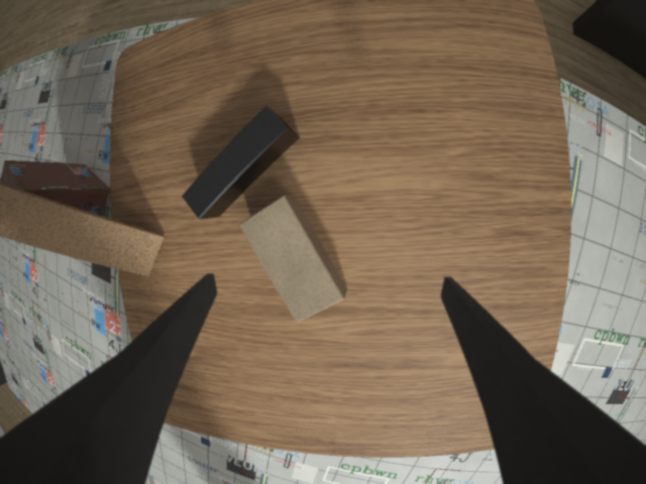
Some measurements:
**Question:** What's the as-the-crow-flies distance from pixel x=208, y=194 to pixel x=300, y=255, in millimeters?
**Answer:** 78

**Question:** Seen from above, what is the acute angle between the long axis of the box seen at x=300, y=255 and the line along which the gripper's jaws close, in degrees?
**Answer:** 59

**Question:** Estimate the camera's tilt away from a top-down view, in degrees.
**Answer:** 13

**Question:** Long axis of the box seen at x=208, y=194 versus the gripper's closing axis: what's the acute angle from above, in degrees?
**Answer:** 42

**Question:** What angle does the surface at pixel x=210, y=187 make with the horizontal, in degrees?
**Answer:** 0

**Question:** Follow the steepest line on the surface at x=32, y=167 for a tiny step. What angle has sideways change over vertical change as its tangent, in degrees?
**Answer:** 0

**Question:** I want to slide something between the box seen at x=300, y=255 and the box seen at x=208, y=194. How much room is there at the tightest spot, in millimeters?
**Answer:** 22

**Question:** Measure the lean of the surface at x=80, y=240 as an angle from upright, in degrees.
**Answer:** 40

